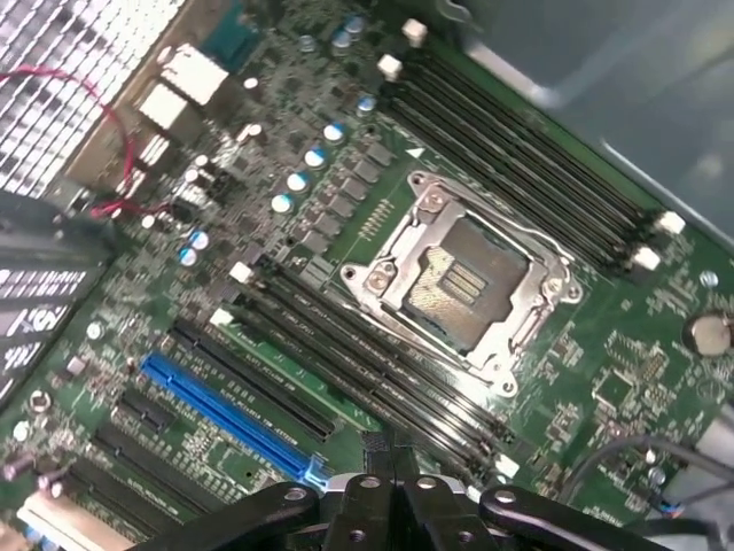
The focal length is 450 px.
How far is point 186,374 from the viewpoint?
214mm

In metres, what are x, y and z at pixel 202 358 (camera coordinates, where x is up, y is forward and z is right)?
(-0.036, 0.210, -0.076)

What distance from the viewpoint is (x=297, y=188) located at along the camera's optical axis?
21.1 centimetres

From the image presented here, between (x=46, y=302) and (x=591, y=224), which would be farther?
(x=591, y=224)

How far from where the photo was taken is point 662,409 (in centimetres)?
22.5

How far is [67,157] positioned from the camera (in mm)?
178

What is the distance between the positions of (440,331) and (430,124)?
101mm

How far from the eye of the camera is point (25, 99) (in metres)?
0.14

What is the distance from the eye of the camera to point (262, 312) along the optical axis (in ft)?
0.70

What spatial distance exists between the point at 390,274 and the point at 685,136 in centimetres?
13.5

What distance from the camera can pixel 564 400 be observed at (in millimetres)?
223

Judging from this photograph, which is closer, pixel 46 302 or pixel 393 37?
pixel 46 302

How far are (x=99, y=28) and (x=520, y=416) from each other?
0.779ft

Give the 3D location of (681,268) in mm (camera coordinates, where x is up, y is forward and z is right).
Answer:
(7, 226, 160)

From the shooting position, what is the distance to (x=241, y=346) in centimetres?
21.3

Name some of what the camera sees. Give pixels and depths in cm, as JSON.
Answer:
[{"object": "empty processor socket", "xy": [466, 281], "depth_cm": 22.0}]

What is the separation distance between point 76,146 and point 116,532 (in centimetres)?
17.8
